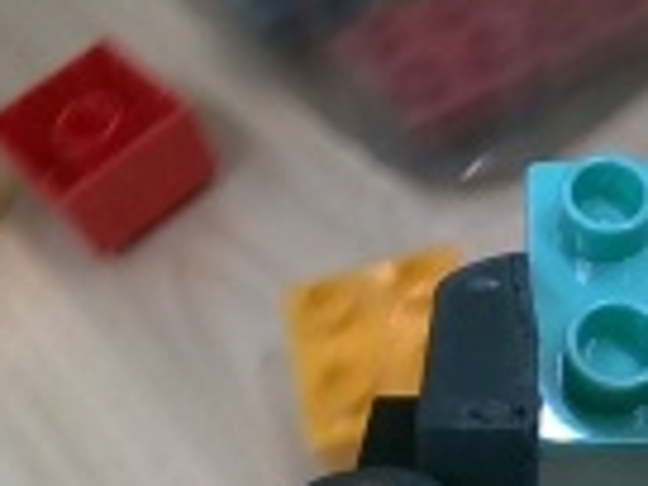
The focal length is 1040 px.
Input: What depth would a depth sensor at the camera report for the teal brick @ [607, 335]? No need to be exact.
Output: Approximately 0.09 m.
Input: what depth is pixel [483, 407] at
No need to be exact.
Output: Approximately 0.08 m.
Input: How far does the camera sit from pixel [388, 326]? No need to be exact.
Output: Approximately 0.18 m.
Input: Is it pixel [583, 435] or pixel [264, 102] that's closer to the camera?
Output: Pixel [583, 435].
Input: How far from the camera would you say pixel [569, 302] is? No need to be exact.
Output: Approximately 0.10 m.
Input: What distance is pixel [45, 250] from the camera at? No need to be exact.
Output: Approximately 0.23 m.
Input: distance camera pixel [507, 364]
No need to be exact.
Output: Approximately 0.08 m.
